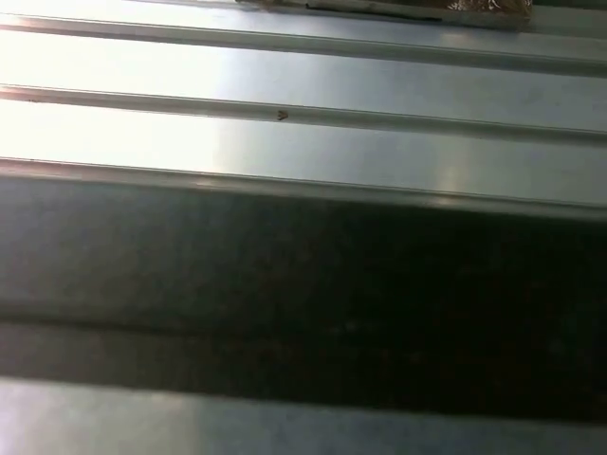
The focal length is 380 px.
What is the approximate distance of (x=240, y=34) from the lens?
203mm

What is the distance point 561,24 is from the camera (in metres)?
0.203

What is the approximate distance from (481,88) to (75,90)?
218mm

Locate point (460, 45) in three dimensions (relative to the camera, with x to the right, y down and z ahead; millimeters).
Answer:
(86, -101, 201)

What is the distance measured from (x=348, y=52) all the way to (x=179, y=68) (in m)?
0.092

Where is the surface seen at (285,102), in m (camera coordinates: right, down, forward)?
(-0.009, -0.069, 0.201)

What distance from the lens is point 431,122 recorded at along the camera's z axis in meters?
0.199

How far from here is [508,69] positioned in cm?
20.3

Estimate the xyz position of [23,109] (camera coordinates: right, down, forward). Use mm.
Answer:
(-150, -66, 200)

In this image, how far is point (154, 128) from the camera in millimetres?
196

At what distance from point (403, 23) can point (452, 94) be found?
4.8 centimetres

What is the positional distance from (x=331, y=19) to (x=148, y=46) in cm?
10.1

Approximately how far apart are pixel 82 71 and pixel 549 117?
253 mm

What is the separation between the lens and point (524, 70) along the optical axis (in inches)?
7.94

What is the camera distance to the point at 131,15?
0.204 meters

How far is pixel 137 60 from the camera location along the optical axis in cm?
20.3

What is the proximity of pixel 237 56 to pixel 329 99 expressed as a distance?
0.055m

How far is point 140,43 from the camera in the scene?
0.670ft
